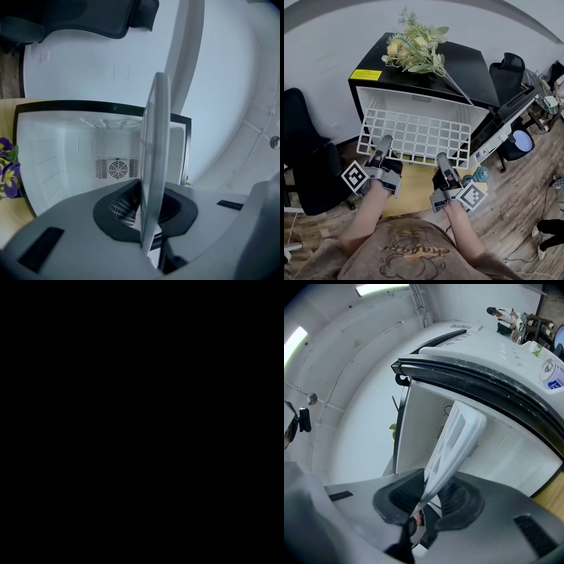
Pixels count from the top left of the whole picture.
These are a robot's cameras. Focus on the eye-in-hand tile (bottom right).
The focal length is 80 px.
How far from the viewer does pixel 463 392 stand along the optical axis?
126 mm

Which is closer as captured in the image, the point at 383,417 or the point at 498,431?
the point at 498,431

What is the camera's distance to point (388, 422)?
0.885 meters

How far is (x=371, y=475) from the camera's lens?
759mm

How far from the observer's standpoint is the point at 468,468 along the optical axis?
346 millimetres

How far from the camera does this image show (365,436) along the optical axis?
950mm

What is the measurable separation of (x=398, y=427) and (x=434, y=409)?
150mm

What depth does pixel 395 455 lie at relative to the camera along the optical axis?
11.42 inches

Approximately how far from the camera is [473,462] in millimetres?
326

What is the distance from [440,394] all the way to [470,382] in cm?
7.6

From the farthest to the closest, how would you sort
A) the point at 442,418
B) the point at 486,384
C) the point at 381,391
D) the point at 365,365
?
the point at 365,365
the point at 381,391
the point at 442,418
the point at 486,384

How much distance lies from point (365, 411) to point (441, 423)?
4.003 ft

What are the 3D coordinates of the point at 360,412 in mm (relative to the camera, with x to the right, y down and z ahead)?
(-1007, -182, 1140)

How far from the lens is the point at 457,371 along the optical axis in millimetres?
92

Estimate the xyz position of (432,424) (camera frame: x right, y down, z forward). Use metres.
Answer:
(0.037, 0.004, 0.357)

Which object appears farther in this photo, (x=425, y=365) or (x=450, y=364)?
(x=425, y=365)

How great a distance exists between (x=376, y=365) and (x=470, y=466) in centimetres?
229.7
